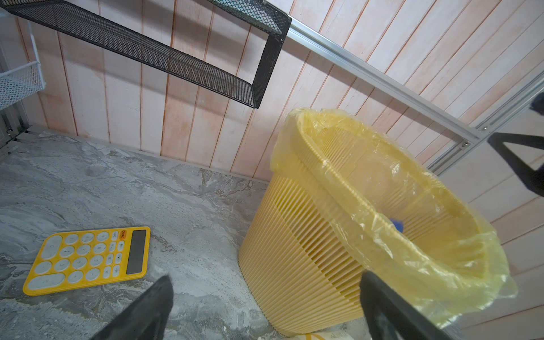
would 0.086m of forward travel leave the gripper short of the yellow calculator @ x=84, y=259 Answer: Yes
would 0.041m of forward travel leave the gripper short of the yellow lattice bin @ x=346, y=182 Answer: Yes
Do we move right or left to line up with the yellow calculator @ x=84, y=259? Answer: Left
Give me the in-plane correction for aiming the gripper at the yellow lattice bin @ x=346, y=182. No need to be exact. Answer: Right 0.07m; up 0.00m
